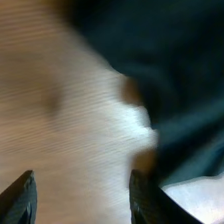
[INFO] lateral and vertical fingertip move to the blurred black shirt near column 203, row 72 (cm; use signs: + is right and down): [7, -3]
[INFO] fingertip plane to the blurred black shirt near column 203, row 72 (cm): 5
